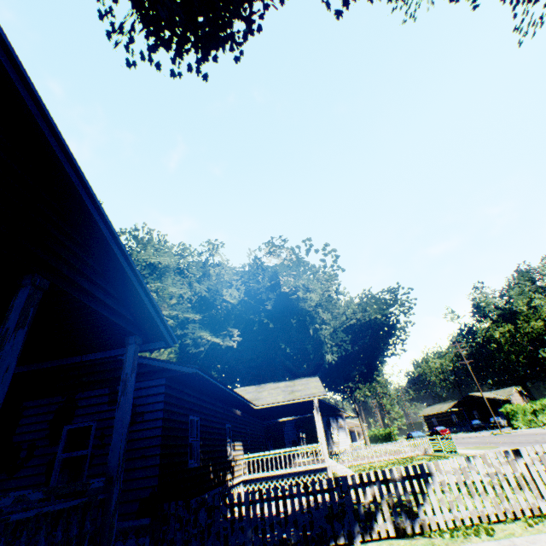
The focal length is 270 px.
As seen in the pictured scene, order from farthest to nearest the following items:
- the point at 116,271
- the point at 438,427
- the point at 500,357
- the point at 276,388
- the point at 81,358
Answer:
the point at 500,357
the point at 438,427
the point at 276,388
the point at 81,358
the point at 116,271

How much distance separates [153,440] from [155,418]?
57 cm

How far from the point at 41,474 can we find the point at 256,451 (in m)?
15.7

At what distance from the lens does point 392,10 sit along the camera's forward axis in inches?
501

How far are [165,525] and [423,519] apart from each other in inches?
248

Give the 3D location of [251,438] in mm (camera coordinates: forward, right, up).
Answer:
(19438, -1549, -11814)

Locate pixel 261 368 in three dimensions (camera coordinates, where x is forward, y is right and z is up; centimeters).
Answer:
(2859, -121, -1005)

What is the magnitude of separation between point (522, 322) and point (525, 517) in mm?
59654

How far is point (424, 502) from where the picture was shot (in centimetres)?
652

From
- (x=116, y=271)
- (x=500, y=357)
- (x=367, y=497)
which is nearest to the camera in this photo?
(x=116, y=271)

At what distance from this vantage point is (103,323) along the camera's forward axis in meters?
5.15

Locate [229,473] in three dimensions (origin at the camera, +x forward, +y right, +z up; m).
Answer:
(13.41, -2.12, -9.82)

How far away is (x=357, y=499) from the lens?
670 cm

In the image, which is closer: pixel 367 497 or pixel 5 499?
pixel 5 499

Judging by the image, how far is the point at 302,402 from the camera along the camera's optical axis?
18.2 metres

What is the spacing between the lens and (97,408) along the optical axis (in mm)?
8531

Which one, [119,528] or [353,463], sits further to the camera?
[353,463]

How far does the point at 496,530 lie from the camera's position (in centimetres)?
587

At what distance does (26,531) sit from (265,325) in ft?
75.4

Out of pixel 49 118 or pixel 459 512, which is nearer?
pixel 49 118

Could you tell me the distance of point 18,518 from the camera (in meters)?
3.01

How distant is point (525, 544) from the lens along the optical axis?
5.04 meters

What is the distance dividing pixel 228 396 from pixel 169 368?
5482 millimetres
